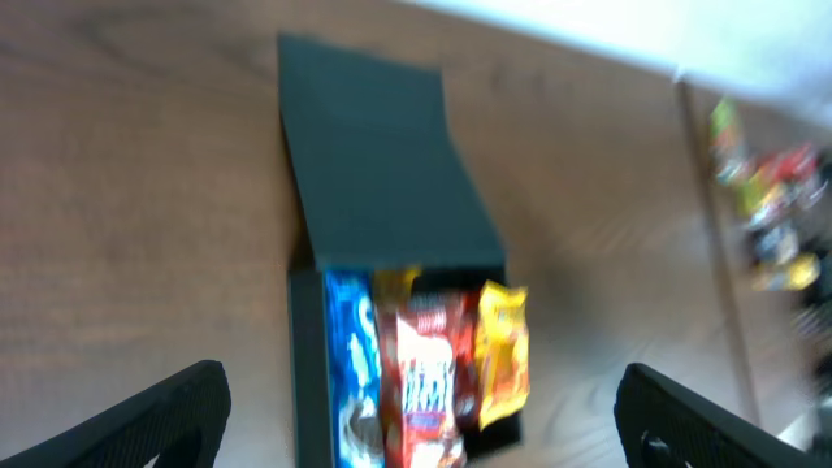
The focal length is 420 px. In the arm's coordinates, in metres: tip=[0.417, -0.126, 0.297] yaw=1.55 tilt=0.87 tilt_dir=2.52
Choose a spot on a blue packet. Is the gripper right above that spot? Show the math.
Blue packet: pixel (351, 324)
Where the gripper would land: (206, 344)
Error right in the image ≈ 0.089 m
Error up in the image ≈ 0.018 m
Image right, in the arm's axes = (cos(yaw), sin(yaw)) = (cos(1.55), sin(1.55)) = (0.021, 1.000)
Image up, in the arm's axes = (-sin(yaw), cos(yaw)) = (-1.000, 0.021)
Move = error right × image right + error up × image up = 0.089 × (0.021, 1.000) + 0.018 × (-1.000, 0.021) = (-0.016, 0.089) m
Goal = tip + move = (0.417, -0.126) + (-0.016, 0.089) = (0.401, -0.037) m
Distance to move = √((-0.016)² + 0.089²) = 0.090 m
Lined up (within 0.02 m)? 0.090 ≥ 0.02, so no
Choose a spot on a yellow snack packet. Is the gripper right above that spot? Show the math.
Yellow snack packet: pixel (501, 349)
Where the gripper would land: (206, 344)
Error right in the image ≈ 0.225 m
Error up in the image ≈ -0.002 m
Image right, in the arm's axes = (cos(yaw), sin(yaw)) = (cos(1.55), sin(1.55)) = (0.021, 1.000)
Image up, in the arm's axes = (-sin(yaw), cos(yaw)) = (-1.000, 0.021)
Move = error right × image right + error up × image up = 0.225 × (0.021, 1.000) + (-0.002) × (-1.000, 0.021) = (0.007, 0.225) m
Goal = tip + move = (0.417, -0.126) + (0.007, 0.225) = (0.424, 0.099) m
Distance to move = √(0.007² + 0.225²) = 0.225 m
Lined up (within 0.02 m)? 0.225 ≥ 0.02, so no
